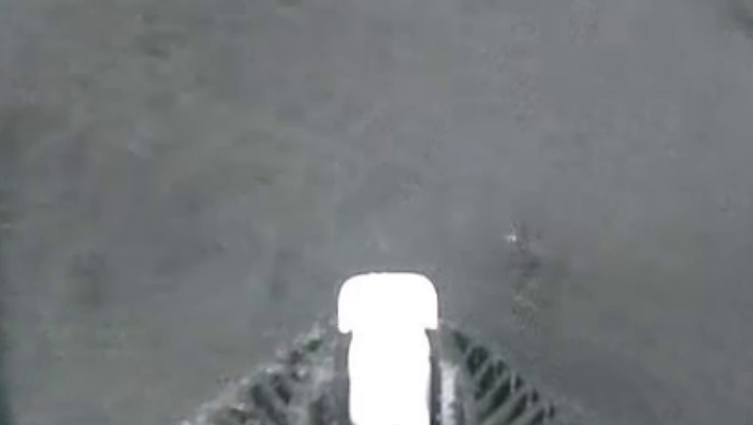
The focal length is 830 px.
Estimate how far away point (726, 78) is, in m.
0.178
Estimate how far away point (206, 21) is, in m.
0.167
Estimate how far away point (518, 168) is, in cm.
17.5
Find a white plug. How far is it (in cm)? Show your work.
Location: (388, 311)
Endpoints: (349, 375), (430, 375)
Size in the image = 430 − 349 = 81 px
Physical size ≈ 1.1 cm
Depth = focal length × physical size ÷ size in the image = 830 × 1.1 ÷ 81 = 11.3 cm
